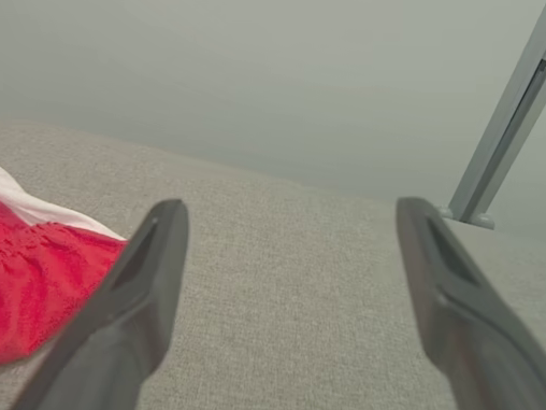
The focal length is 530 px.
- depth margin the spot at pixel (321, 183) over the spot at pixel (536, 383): 0.698 m
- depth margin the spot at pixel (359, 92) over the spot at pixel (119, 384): 0.620 m
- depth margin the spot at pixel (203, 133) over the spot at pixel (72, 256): 0.471 m
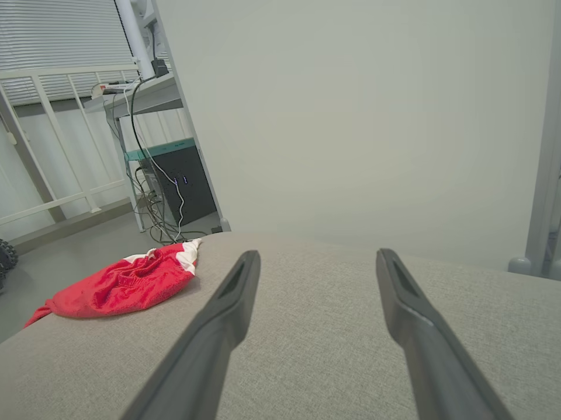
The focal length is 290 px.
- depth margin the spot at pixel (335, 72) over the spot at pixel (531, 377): 0.461 m
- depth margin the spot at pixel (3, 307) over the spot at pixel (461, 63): 0.816 m
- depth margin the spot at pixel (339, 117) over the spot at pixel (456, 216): 0.104 m
